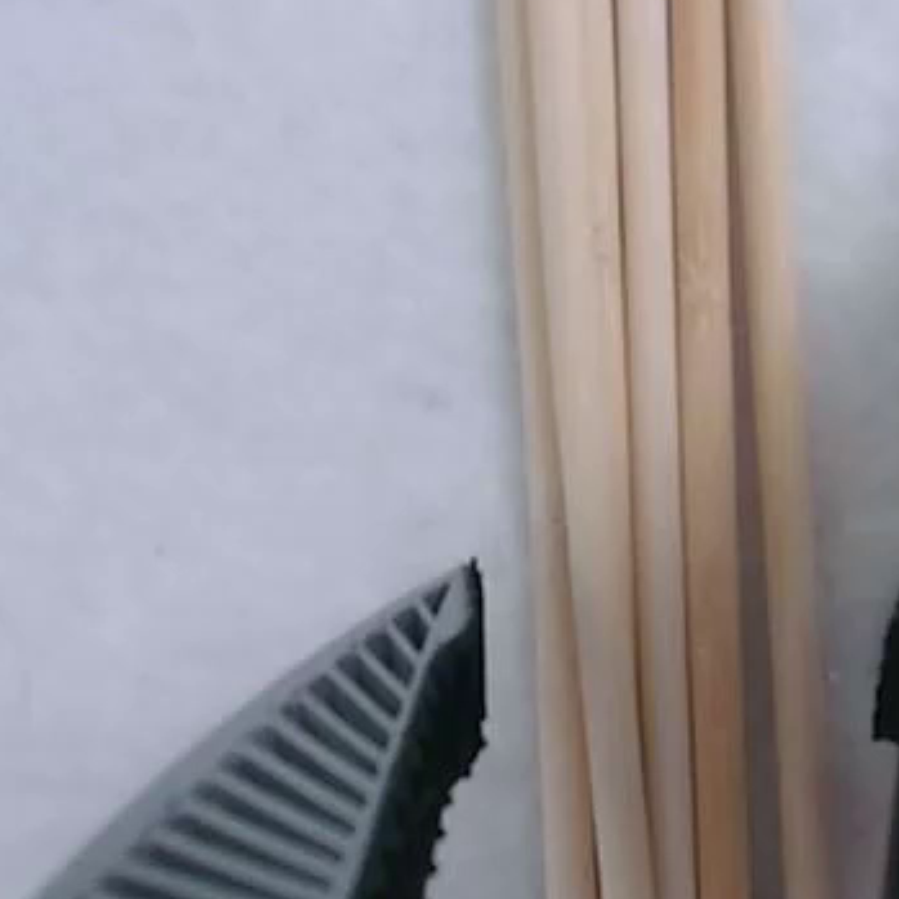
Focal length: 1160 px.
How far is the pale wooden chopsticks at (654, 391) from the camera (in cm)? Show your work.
Real span ≈ 3.0 cm
Endpoints: (527, 398), (797, 384)
Apparent span = √((797 − 527)² + (398 − 384)²) = 270 px
Depth = focal length × real span ÷ apparent span = 1160 × 3.0 ÷ 270 = 12.9 cm
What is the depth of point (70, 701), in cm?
13.7
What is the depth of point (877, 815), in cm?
13.4
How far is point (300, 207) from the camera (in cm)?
13.3
